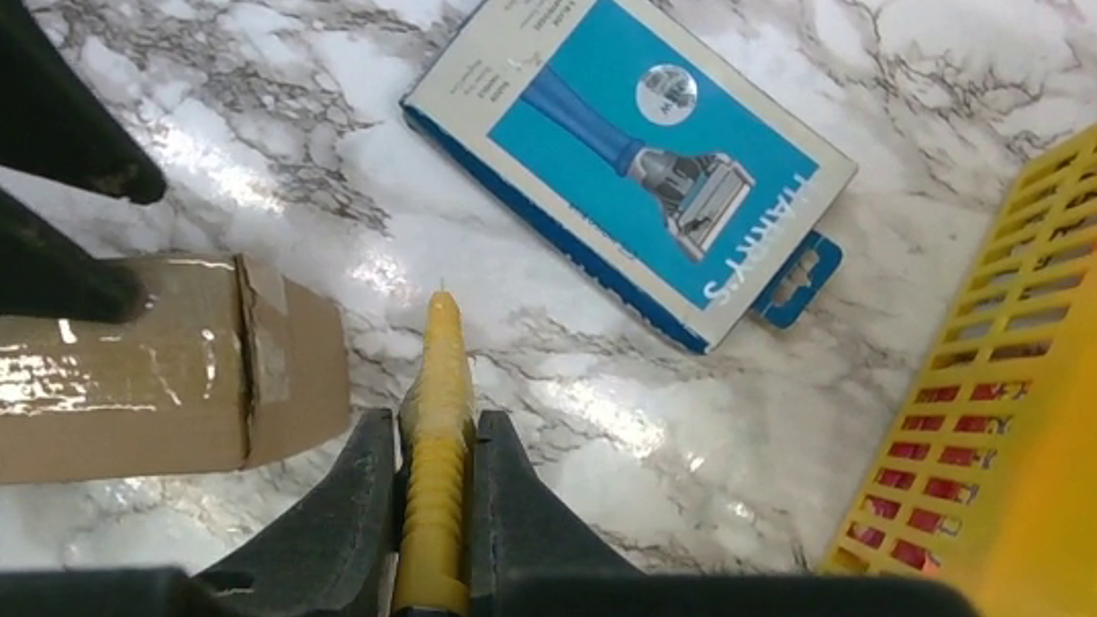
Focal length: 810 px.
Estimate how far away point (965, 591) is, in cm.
27.2
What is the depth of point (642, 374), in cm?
40.6
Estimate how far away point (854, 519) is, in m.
0.38
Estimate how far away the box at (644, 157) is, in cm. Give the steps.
True size ≈ 21.1 cm
Endpoints: (471, 19), (813, 291)
Apparent size = √((813 − 471)² + (291 − 19)²) = 437 px
Depth = focal length × true size / apparent size = 810 × 21.1 / 437 = 39.1 cm
